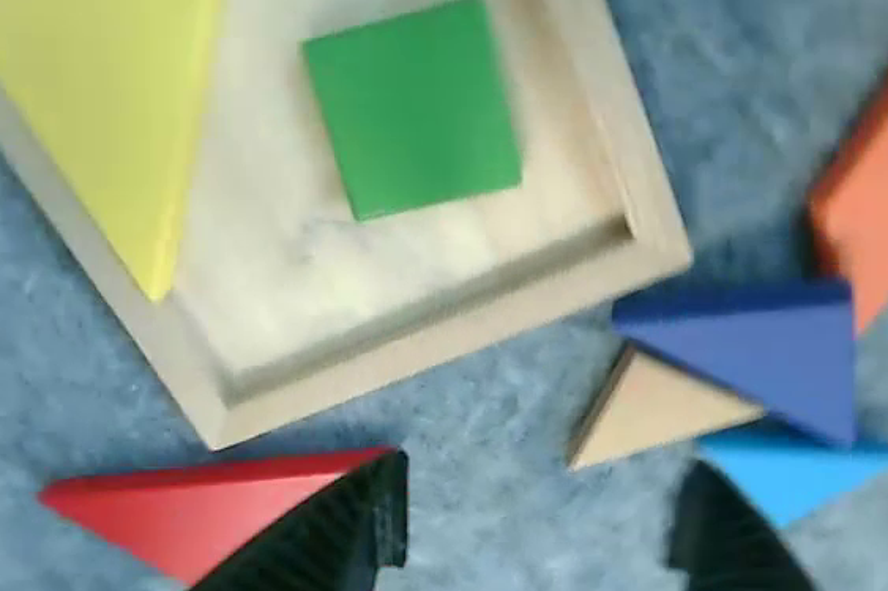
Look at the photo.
> need width of the green square
3.4 cm.
> checking depth order, the green square or the blue triangle at (787, 473) nearer the camera?
The green square.
